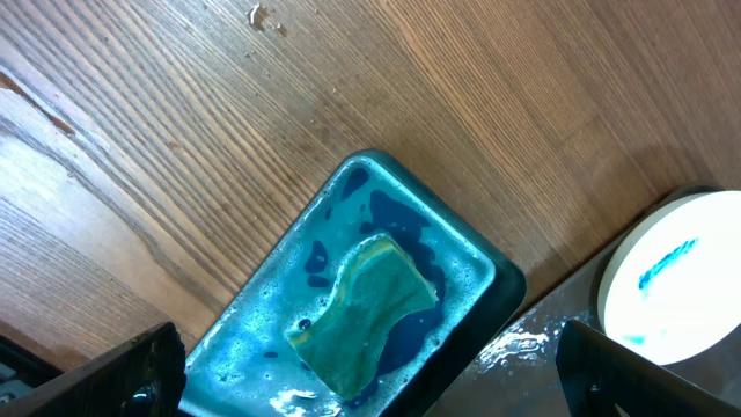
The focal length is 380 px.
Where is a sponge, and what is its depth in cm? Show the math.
Position in the image: (384, 291)
Opposite edges: (314, 371), (409, 258)
Span in the image = sqrt((409 - 314)^2 + (371 - 258)^2) = 148 px
Real span ≈ 11.7 cm
Depth = focal length * real span / span in the image = 380 * 11.7 / 148 = 30.0 cm
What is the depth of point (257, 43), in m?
0.26
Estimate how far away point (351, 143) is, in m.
0.29
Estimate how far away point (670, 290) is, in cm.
36.5
